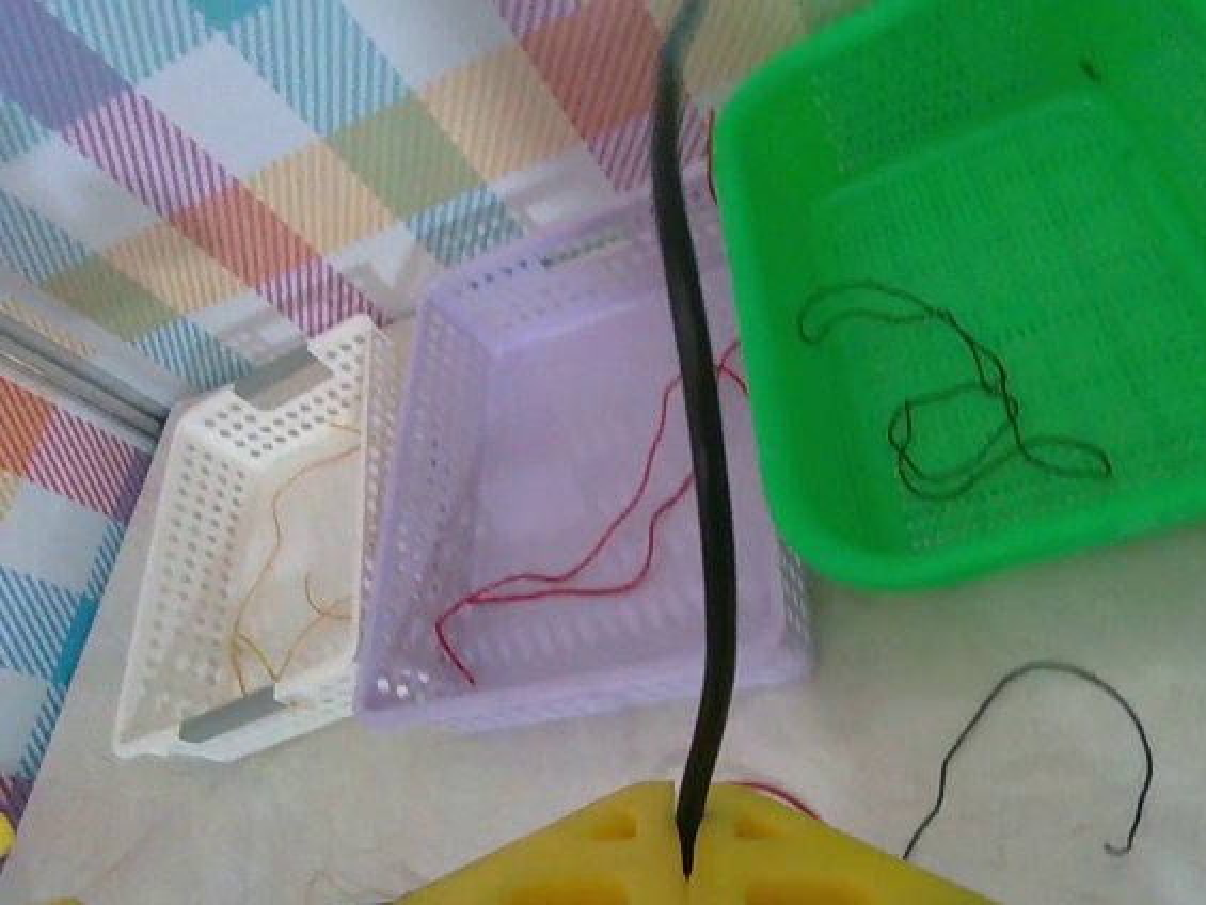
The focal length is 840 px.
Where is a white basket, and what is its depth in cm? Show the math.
Position in the image: (267, 432)
Edges: (227, 758), (283, 359)
Span in pixels = √((283 − 227)² + (758 − 359)²) = 403 px
Real span ≈ 30.7 cm
Distance from the camera = focal length × real span ÷ span in pixels = 840 × 30.7 ÷ 403 = 64.0 cm
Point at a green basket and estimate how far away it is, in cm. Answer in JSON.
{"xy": [1117, 193], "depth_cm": 48.2}
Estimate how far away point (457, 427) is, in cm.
60.8
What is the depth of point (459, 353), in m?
0.632
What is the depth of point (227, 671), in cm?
63.9
